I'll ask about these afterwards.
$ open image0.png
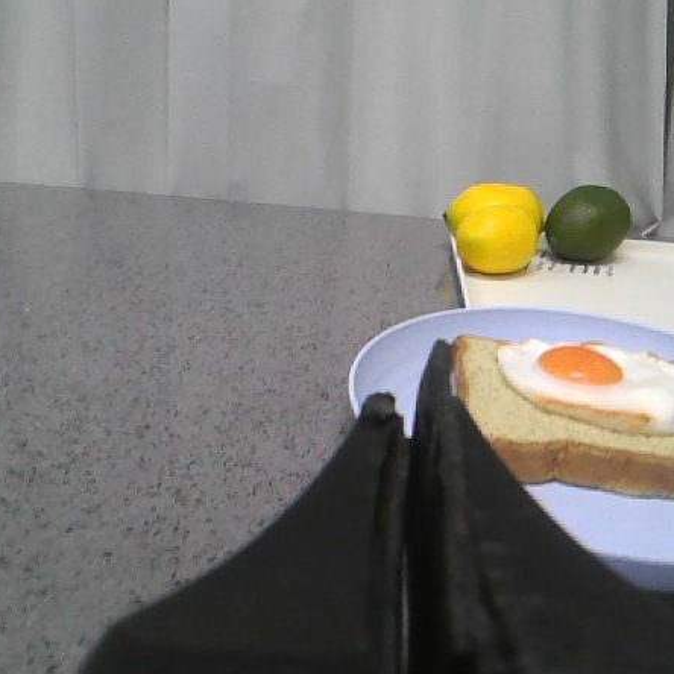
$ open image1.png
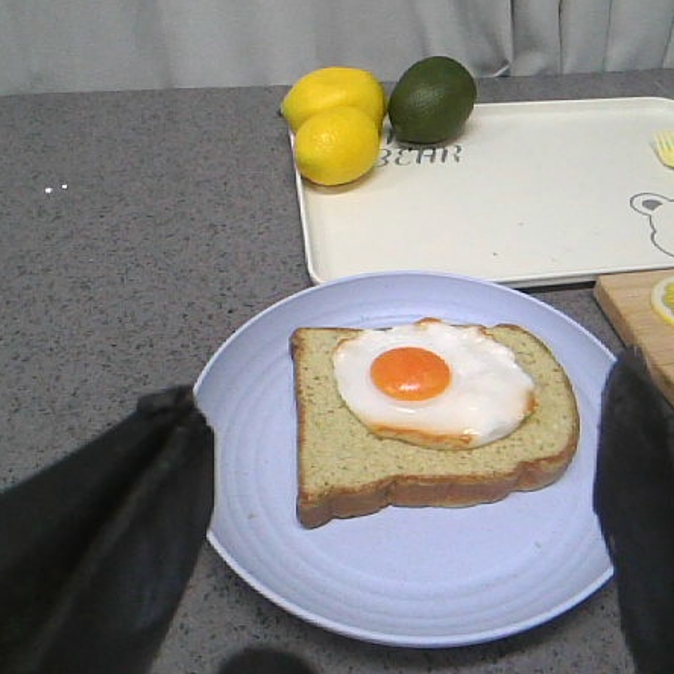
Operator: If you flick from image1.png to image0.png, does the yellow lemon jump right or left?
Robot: right
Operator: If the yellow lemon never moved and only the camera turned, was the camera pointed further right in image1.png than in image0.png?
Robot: yes
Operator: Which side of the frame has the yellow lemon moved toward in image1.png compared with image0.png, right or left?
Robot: left
